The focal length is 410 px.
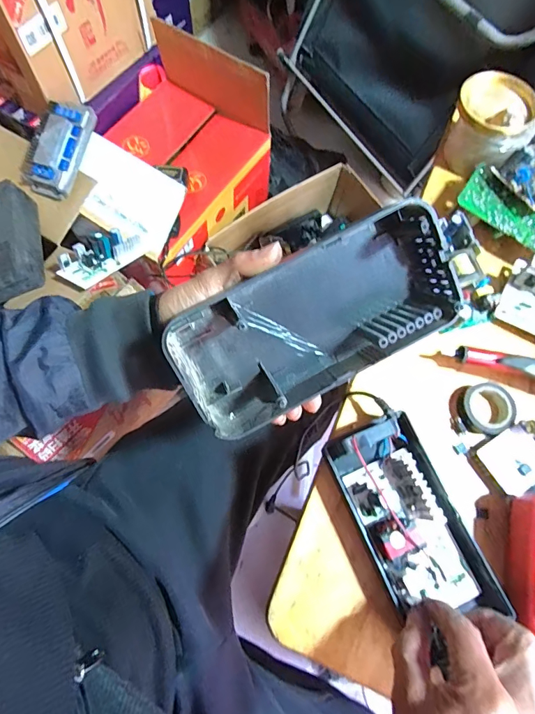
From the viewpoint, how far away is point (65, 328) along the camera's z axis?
325 mm

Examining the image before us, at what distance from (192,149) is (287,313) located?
0.69 meters

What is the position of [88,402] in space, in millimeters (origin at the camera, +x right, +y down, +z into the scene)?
(-150, 37, 346)

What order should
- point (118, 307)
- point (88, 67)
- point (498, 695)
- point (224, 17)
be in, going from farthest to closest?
point (224, 17)
point (88, 67)
point (118, 307)
point (498, 695)

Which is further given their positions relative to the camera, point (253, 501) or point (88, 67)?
point (88, 67)

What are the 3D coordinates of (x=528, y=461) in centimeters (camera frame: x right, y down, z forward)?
(23.7, 9.4, 38.1)

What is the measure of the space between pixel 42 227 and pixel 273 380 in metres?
0.64

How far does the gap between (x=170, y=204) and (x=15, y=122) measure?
381mm

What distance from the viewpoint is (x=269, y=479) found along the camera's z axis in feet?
1.73

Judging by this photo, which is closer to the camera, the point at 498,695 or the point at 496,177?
the point at 498,695

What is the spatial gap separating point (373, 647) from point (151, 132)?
944mm

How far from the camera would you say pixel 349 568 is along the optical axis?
363 mm

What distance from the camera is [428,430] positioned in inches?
16.03

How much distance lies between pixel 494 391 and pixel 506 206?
0.21 metres

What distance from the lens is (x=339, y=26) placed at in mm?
876

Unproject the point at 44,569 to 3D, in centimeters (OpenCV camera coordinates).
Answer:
(-18.4, 17.5, 34.5)

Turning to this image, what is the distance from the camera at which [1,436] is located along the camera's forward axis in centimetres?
33.3

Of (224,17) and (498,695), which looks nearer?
(498,695)

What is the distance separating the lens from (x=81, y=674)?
12.65 inches

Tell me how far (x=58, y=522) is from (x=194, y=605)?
167 millimetres

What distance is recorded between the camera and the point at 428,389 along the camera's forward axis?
421 mm

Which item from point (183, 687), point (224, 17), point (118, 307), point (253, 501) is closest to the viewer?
point (118, 307)

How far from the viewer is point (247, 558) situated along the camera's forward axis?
865mm
